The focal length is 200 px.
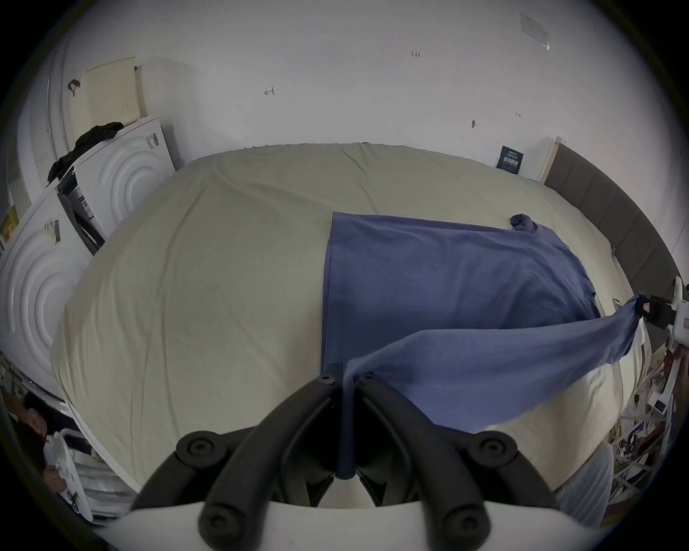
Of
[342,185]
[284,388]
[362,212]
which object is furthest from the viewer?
[342,185]

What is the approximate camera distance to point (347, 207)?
1.272ft

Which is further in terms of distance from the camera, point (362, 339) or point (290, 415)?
point (362, 339)

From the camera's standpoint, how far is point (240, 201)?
41.2cm

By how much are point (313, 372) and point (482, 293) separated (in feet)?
0.82

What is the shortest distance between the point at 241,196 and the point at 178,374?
0.40 meters

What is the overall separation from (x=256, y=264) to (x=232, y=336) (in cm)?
11.6

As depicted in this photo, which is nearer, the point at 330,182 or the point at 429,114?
the point at 330,182

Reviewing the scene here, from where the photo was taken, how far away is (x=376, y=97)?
67.4 centimetres

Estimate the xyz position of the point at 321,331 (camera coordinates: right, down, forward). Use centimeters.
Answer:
(-2.7, 6.4, 22.9)

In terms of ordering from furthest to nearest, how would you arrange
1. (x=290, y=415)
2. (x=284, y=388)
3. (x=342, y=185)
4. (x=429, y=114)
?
1. (x=429, y=114)
2. (x=342, y=185)
3. (x=284, y=388)
4. (x=290, y=415)

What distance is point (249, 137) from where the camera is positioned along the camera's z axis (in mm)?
810

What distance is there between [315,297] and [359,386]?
0.18 meters

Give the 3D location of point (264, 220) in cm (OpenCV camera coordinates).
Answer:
(-15.2, -10.5, 35.8)

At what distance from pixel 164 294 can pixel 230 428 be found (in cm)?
23.9

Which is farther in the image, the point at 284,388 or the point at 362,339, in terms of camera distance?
the point at 362,339

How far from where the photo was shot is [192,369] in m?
0.19

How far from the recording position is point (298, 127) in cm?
78.9

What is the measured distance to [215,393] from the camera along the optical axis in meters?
0.17

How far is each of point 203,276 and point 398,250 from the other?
30.9 centimetres

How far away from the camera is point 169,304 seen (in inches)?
9.42

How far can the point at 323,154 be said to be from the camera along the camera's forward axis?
2.057 ft

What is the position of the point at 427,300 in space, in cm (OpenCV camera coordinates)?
(10.8, 3.1, 25.2)
